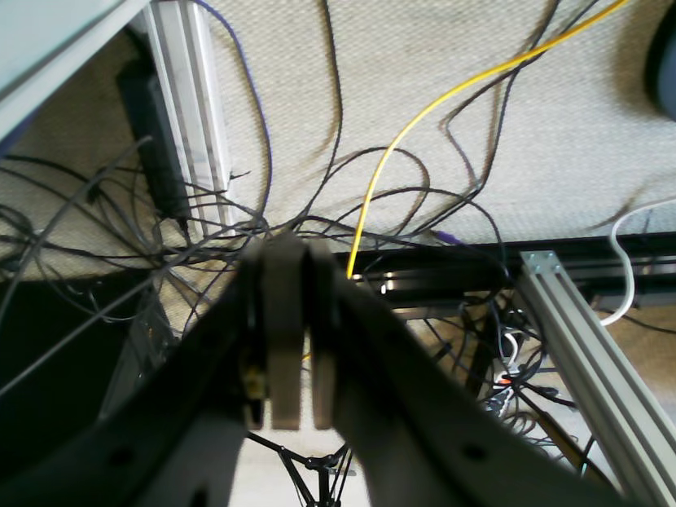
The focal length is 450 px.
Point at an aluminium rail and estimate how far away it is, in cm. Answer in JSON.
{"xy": [593, 368], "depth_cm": 58.7}
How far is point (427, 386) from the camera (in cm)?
7.1
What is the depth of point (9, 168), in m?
0.677
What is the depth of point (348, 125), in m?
0.645
